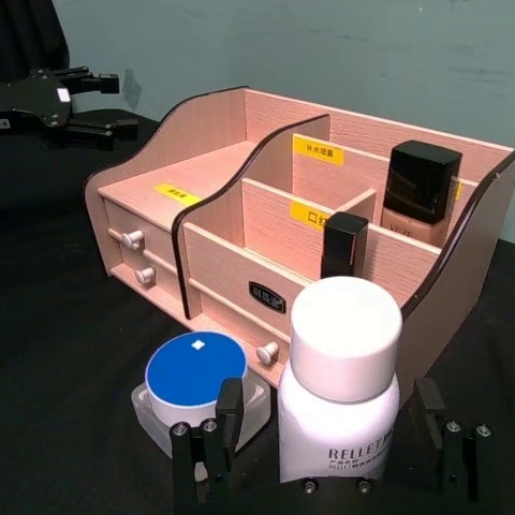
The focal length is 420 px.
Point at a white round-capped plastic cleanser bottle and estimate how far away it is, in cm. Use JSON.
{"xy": [337, 398], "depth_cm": 13.2}
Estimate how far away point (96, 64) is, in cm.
85.6
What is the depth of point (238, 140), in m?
0.446
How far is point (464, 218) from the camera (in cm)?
23.1
